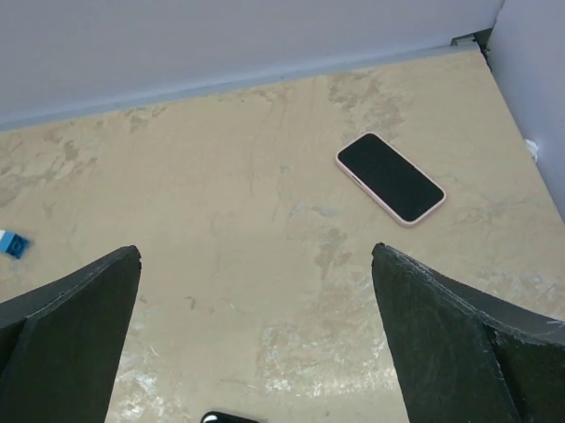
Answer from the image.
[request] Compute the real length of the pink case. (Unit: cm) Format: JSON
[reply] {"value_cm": 15.1}
